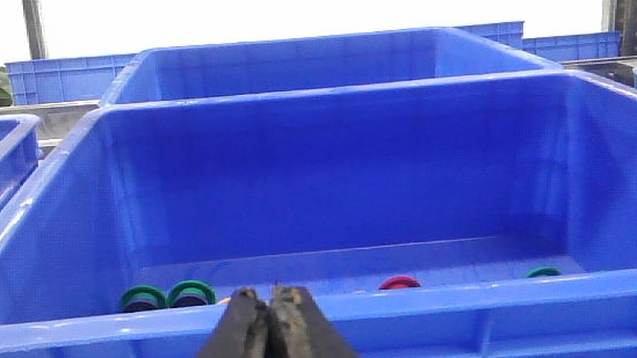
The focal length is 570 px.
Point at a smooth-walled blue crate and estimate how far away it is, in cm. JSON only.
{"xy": [212, 71], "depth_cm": 77.4}
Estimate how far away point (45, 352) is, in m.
0.206
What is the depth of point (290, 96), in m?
0.487
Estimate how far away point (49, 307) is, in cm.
31.5
